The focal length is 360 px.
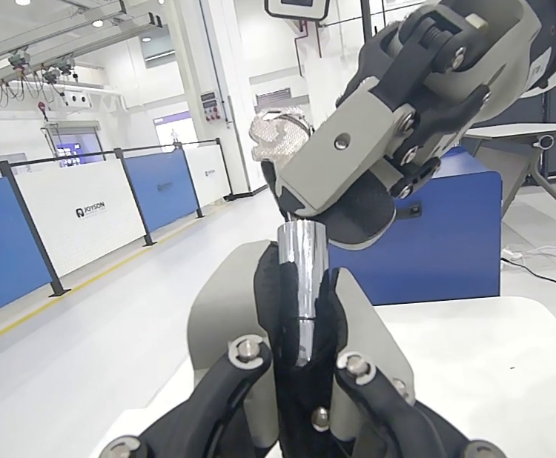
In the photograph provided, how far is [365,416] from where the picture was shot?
0.074m

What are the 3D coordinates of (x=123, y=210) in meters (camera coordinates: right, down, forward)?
(-1.768, -0.201, 4.227)

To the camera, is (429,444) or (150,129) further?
(150,129)

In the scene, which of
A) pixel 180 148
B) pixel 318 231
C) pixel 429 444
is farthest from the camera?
pixel 180 148

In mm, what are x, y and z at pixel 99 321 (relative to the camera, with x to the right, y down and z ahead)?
(-1233, 635, 2452)

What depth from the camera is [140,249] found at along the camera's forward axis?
4.422 metres

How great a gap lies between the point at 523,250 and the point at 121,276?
3.385 meters

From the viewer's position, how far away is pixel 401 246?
0.664 m

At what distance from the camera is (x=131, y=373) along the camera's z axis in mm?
1712

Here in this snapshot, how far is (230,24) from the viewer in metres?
5.677

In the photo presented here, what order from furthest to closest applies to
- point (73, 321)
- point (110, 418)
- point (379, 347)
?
point (73, 321), point (110, 418), point (379, 347)

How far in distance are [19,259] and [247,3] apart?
6.183m

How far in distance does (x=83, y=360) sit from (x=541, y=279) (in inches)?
102.21

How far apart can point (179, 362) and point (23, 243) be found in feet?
7.128

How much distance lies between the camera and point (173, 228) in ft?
17.097

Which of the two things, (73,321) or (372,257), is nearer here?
(372,257)

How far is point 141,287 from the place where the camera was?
9.790 ft

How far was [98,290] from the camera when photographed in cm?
315.7

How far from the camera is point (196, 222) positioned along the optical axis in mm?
5356

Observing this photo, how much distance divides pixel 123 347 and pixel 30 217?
1850 millimetres

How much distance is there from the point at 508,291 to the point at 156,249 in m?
3.571

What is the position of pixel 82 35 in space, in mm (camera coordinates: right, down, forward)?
(-2956, -2930, 5799)

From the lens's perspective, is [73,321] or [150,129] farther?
[150,129]
